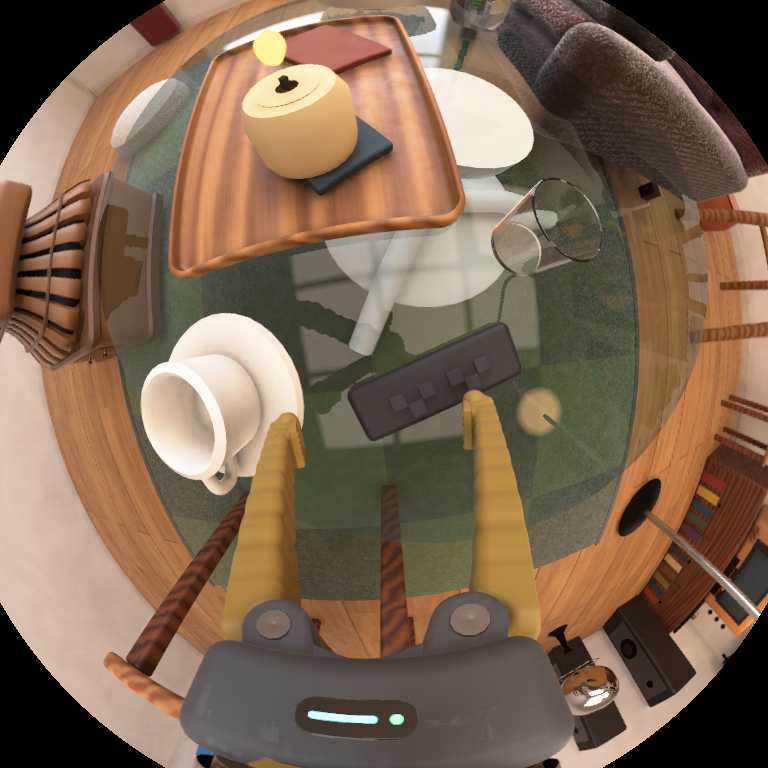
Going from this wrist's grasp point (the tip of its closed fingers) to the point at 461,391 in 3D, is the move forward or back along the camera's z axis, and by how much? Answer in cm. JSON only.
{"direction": "forward", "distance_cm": 2.4}

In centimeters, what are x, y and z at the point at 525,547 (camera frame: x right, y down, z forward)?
(4.2, 4.8, 6.1)

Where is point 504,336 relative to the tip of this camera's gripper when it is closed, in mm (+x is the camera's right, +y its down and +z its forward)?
(122, -82, 13)

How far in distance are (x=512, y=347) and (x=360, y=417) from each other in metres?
0.169

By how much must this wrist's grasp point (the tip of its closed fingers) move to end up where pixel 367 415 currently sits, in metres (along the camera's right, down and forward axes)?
(-0.014, -0.004, 0.028)

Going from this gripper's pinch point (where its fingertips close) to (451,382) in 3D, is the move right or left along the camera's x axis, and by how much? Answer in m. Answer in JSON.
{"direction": "right", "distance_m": 0.067}

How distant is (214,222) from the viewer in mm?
227

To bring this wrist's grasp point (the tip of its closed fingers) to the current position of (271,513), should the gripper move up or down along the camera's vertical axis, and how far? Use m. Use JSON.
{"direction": "down", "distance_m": 0.019}

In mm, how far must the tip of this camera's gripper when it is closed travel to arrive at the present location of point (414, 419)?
44

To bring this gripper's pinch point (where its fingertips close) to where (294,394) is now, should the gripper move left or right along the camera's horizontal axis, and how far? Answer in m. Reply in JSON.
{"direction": "left", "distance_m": 0.089}

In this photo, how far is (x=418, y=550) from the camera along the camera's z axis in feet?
2.874

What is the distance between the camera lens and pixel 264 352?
0.828 ft

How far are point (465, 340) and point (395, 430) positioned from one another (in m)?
0.113

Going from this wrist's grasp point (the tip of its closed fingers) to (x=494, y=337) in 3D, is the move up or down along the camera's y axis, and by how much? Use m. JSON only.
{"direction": "up", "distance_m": 0.081}

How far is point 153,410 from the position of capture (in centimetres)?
19.2

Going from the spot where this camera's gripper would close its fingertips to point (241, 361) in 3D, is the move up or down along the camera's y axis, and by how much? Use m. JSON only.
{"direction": "up", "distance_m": 0.059}

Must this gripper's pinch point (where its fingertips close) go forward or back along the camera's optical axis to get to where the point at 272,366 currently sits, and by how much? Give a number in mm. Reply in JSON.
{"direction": "forward", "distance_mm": 24}

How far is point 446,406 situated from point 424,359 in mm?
52

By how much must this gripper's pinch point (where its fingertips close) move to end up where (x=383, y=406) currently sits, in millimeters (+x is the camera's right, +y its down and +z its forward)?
(2, -13, 26)

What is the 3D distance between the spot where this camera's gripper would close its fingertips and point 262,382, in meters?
0.133
